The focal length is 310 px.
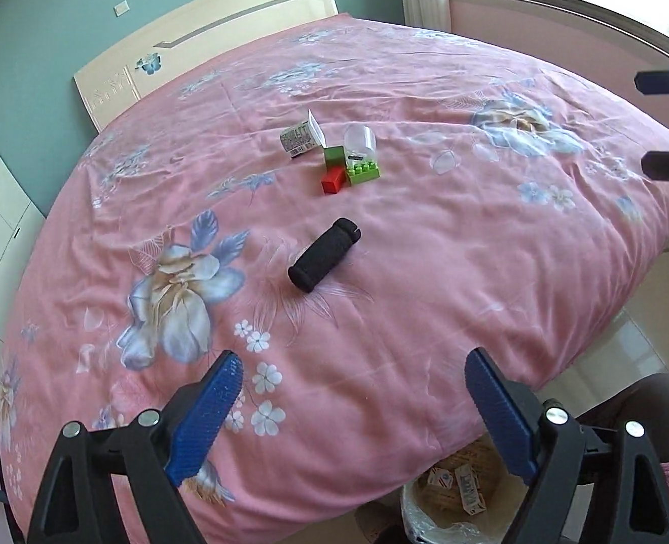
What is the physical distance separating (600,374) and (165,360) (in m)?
0.998

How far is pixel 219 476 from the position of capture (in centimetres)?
22.2

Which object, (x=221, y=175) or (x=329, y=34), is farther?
(x=329, y=34)

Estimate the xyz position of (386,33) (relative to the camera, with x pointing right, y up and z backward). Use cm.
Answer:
(19.8, 100.9, -100.4)

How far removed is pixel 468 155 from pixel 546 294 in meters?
0.230

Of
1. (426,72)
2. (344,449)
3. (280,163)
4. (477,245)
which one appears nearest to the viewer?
(344,449)

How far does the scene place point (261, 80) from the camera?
88.9 cm

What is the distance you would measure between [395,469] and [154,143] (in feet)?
3.390

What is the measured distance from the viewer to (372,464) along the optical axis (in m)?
0.229

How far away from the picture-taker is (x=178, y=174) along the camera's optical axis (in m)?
0.558

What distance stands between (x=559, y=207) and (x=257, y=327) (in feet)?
1.232

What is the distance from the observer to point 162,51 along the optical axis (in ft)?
4.368

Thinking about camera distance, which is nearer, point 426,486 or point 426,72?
point 426,486

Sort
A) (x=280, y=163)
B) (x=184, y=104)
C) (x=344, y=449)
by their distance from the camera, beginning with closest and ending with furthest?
(x=344, y=449) → (x=280, y=163) → (x=184, y=104)

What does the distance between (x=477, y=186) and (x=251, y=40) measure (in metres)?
1.965

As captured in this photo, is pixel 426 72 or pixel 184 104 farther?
pixel 184 104

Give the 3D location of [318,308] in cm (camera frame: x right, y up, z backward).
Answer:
(-1.6, -3.6, -30.0)

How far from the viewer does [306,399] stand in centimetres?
24.9

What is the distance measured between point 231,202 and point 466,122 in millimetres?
410

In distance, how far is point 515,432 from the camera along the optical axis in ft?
0.218

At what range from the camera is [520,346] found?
248mm

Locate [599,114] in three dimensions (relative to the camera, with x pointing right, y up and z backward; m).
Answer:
(0.558, 0.341, -0.408)

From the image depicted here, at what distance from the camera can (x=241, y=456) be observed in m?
0.231
